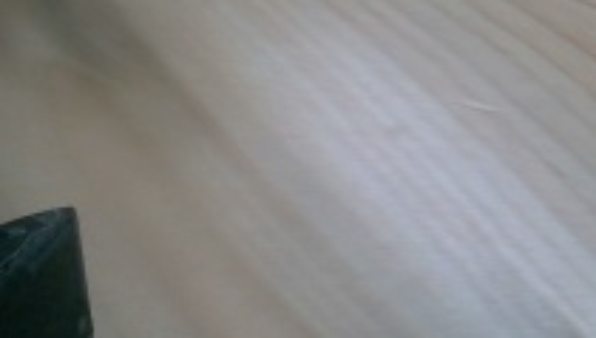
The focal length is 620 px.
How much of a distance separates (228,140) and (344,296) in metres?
0.06

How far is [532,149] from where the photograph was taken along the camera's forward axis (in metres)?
0.15

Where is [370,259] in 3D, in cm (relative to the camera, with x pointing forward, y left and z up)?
(15.0, -1.8, -2.2)

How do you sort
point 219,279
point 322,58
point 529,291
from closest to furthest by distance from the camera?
point 529,291 < point 219,279 < point 322,58

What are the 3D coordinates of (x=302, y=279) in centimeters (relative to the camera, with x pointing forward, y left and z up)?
(15.2, -0.1, -2.7)

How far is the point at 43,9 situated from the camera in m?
0.22

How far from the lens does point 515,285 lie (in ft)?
0.45

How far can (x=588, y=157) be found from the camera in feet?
0.49

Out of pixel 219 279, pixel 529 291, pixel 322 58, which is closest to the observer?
pixel 529 291

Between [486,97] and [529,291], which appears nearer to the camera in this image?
[529,291]

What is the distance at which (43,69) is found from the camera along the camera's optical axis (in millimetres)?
207

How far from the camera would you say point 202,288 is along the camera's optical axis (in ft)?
0.52

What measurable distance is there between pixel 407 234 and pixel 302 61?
63mm

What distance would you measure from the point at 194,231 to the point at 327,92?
0.176 feet

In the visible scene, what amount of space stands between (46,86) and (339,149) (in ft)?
0.33

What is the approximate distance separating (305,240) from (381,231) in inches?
0.77

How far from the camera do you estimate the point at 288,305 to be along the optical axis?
150 millimetres

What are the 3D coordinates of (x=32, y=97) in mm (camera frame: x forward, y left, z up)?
(202, 84, 22)

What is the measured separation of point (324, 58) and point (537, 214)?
0.248 ft

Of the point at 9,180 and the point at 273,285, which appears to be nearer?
the point at 273,285

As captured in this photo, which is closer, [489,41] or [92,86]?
[489,41]

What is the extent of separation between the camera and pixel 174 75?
7.59 inches

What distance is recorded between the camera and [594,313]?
0.430 ft
